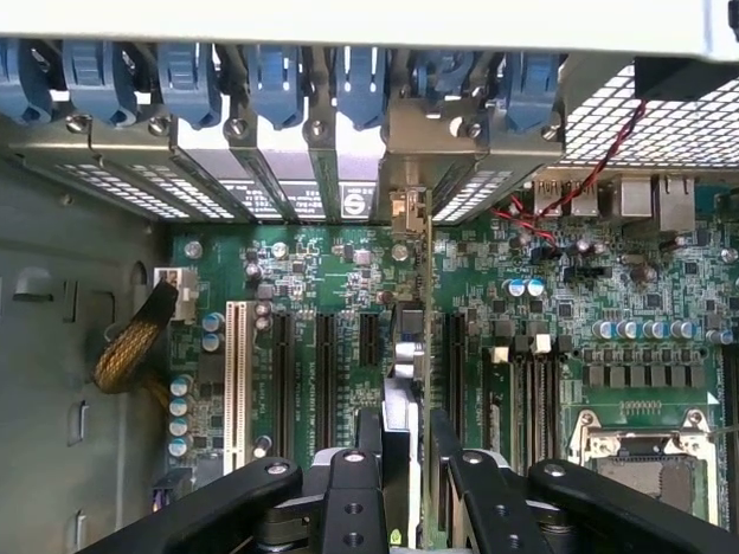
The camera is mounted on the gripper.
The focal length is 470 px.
Q1. From the viewpoint of this shot, is the motherboard at x=297, y=349 under 10 centimetres away? (yes/no)
A1. no

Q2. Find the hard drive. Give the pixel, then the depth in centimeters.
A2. There isn't a hard drive in this view.

Q3. Give me the depth of the spot at x=259, y=153.
A3. Approximately 12.6 centimetres.

